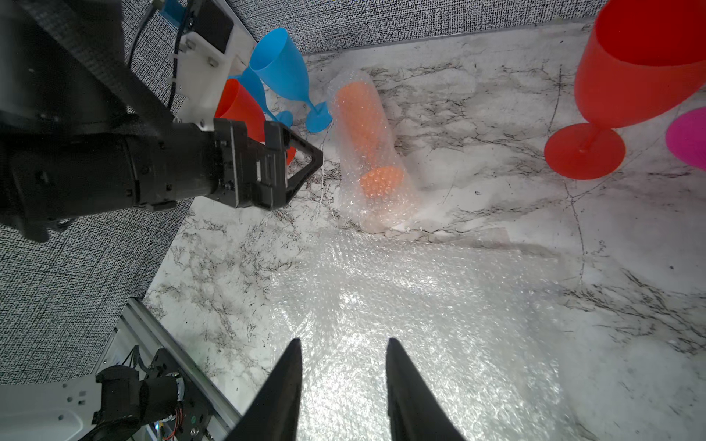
Along the tool axis, the bubble wrap at pixel (462, 302) sits beyond the tool tip by 17.3 cm.
I need to move sideways to line up with the bubble wrap at pixel (462, 302), and the move is 14.8 cm to the right.
